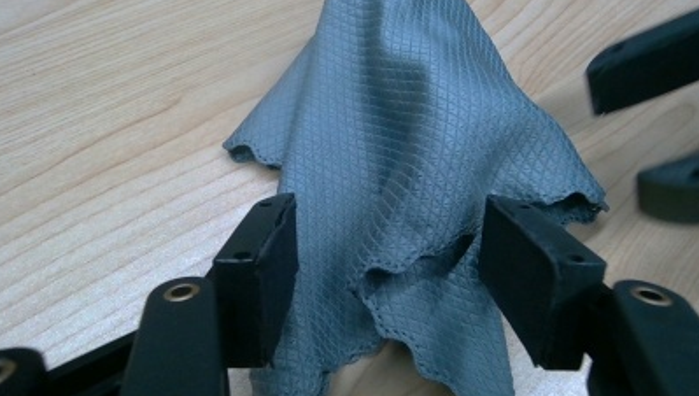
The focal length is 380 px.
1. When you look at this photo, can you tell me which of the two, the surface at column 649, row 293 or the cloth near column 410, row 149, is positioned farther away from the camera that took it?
The cloth near column 410, row 149 sits farther back.
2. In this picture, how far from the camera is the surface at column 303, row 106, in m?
0.120 m, roughly.
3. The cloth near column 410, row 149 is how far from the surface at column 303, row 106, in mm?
It's about 44 mm.
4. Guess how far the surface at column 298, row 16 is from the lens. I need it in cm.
Somewhere near 18.7 cm.
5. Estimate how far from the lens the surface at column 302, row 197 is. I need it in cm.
10.6 cm or so.
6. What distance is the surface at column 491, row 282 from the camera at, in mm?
Close to 87 mm.
